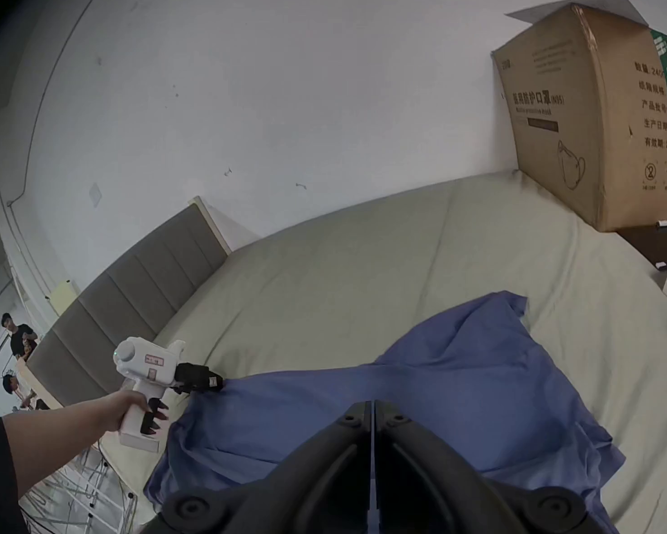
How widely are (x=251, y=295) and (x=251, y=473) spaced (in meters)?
0.547

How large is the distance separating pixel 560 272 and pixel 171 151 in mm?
1708

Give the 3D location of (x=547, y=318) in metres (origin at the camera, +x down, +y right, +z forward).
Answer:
(0.064, 0.297, 0.269)

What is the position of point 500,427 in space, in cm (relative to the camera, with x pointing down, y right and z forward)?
(16.2, 16.8, 18.8)

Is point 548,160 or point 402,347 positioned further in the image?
point 548,160

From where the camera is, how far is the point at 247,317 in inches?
25.30

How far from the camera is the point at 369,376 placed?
0.322 metres

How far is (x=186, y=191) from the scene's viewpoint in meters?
1.319

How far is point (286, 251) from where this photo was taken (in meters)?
0.951

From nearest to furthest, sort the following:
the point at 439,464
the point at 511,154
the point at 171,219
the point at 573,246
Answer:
1. the point at 439,464
2. the point at 573,246
3. the point at 511,154
4. the point at 171,219

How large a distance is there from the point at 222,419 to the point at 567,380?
503 millimetres

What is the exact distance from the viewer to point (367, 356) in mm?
366

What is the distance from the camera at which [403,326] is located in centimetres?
38.4

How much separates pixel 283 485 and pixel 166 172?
1.692m

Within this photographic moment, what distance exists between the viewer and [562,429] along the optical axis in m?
0.144

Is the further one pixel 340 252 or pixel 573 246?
pixel 340 252

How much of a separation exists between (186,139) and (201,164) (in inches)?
6.74

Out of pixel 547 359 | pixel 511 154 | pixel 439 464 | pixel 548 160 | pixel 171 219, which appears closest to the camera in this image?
pixel 439 464

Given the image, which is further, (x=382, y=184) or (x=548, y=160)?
(x=382, y=184)

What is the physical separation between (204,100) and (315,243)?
957 millimetres

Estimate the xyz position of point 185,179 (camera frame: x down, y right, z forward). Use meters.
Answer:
(-0.509, -0.848, 1.279)

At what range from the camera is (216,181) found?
1244 mm

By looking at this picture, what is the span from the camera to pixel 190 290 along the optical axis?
3.713ft
